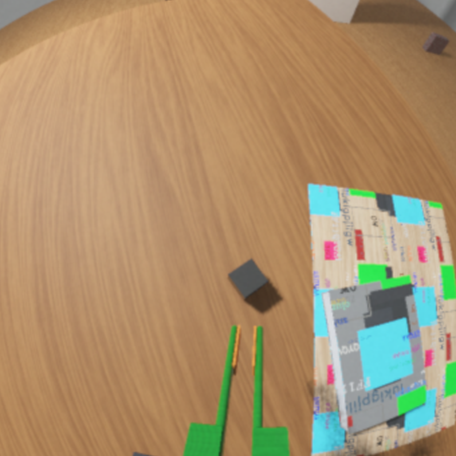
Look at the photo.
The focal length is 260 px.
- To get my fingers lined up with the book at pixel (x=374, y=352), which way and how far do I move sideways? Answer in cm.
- 14.0 cm to the right
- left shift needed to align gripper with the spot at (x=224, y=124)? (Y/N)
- Y
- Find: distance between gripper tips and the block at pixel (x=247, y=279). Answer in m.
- 0.101 m
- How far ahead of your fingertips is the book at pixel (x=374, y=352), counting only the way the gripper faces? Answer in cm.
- 6.9 cm
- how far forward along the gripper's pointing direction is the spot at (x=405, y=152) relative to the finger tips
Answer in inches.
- 11.6 in
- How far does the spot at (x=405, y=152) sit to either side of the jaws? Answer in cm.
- 26.4 cm to the right
